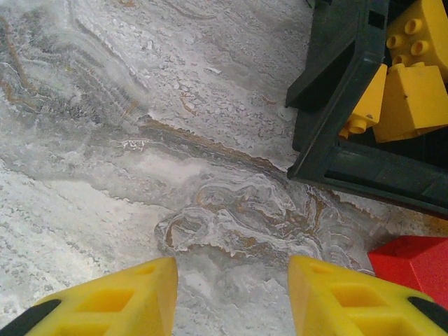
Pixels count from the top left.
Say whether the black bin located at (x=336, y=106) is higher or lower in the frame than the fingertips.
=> Higher
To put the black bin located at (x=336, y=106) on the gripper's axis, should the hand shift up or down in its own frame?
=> Up
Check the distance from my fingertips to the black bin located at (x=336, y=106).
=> 7.8 cm
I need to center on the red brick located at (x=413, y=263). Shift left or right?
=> Right
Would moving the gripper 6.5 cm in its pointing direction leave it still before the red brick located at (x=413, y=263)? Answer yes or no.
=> No
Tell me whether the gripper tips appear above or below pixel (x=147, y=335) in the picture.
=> Above
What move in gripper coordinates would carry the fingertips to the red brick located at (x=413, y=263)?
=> Right 9.6 cm / down 3.6 cm / forward 4.0 cm
